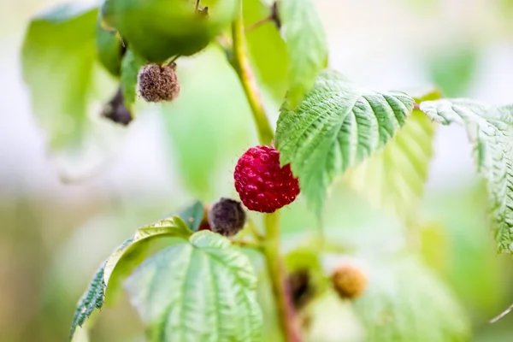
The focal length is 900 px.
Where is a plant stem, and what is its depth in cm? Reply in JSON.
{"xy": [250, 80], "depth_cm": 26.4}
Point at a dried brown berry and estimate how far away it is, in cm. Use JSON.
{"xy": [158, 83], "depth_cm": 25.3}
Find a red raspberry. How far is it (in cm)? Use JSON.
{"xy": [264, 180], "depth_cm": 25.2}
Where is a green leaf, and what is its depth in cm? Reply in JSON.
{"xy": [335, 130], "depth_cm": 23.6}
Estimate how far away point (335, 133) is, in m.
0.23
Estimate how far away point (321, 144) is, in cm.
23.4
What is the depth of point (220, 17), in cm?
22.2
